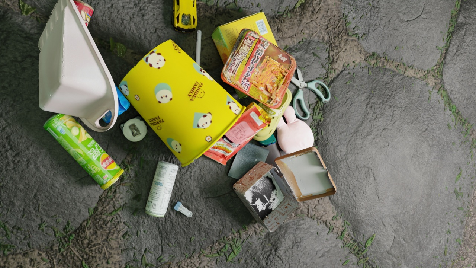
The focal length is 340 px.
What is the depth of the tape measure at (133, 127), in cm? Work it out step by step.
Edge pixels: (123, 135), (145, 123)
Real size ≈ 6.7 cm
Size in pixels = sqrt((145 - 123)^2 + (135 - 123)^2) = 25 px
Distance = focal length * real size / size in pixels = 340 * 6.7 / 25 = 91.1 cm
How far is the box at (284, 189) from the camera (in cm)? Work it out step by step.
Edge pixels: (246, 207), (323, 160)
Real size ≈ 26.8 cm
Size in pixels = sqrt((323 - 246)^2 + (207 - 160)^2) = 90 px
Distance = focal length * real size / size in pixels = 340 * 26.8 / 90 = 101.2 cm
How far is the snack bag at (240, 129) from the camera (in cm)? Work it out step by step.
Edge pixels: (263, 109), (215, 160)
Real size ≈ 19.8 cm
Size in pixels = sqrt((263 - 215)^2 + (160 - 109)^2) = 70 px
Distance = focal length * real size / size in pixels = 340 * 19.8 / 70 = 96.2 cm
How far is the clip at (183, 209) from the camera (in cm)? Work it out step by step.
Edge pixels: (175, 204), (192, 215)
Real size ≈ 5.9 cm
Size in pixels = sqrt((192 - 175)^2 + (215 - 204)^2) = 20 px
Distance = focal length * real size / size in pixels = 340 * 5.9 / 20 = 100.3 cm
